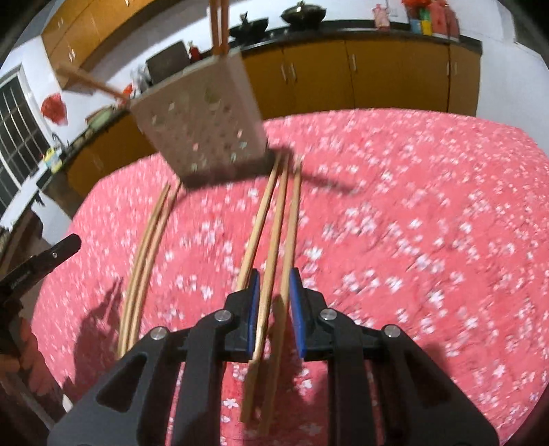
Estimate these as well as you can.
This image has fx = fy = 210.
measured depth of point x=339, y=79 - 103.2cm
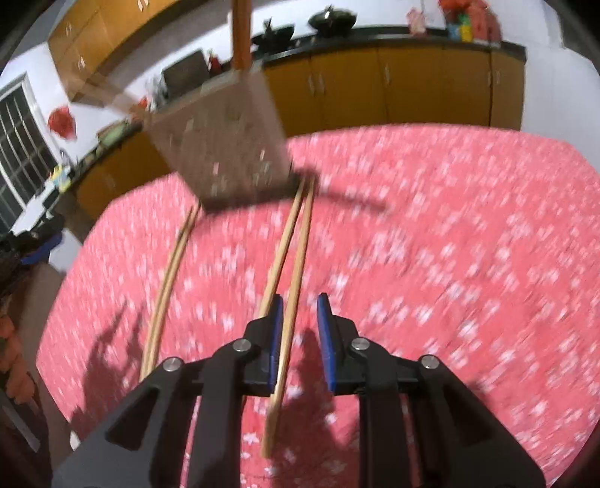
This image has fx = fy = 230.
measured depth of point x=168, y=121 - 17.7cm
